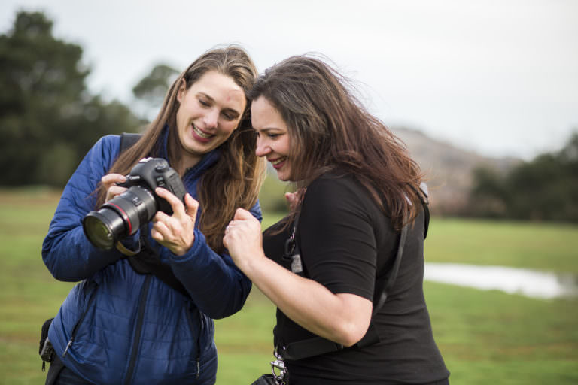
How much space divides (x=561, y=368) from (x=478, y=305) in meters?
5.52

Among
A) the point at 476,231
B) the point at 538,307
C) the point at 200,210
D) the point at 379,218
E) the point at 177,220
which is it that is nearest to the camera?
the point at 379,218

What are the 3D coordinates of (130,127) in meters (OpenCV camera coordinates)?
(-13.48, -5.54, 46.62)

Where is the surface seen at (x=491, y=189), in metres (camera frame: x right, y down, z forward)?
(17.25, -0.29, 46.59)

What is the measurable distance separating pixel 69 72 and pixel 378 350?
5042 centimetres

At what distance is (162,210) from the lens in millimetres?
2092

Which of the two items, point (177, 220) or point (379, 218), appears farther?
point (177, 220)

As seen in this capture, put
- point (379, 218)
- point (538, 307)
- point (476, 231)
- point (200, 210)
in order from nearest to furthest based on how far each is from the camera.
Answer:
point (379, 218) → point (200, 210) → point (538, 307) → point (476, 231)

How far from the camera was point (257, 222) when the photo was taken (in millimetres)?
1925

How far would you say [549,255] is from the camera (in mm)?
22484

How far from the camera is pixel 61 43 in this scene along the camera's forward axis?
4681cm

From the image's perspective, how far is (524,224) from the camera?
127ft

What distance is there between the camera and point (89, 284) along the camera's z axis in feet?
7.53

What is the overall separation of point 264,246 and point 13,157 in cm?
4504

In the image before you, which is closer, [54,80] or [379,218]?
[379,218]

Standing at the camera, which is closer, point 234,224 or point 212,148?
point 234,224

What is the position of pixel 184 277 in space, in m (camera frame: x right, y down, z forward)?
(-0.40, 0.33, 2.10)

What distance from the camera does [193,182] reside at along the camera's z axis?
262 cm

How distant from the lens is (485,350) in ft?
27.7

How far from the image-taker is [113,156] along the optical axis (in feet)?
8.22

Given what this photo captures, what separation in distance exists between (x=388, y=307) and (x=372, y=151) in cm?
52

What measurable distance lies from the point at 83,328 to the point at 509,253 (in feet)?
74.7

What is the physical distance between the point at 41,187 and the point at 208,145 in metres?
41.8
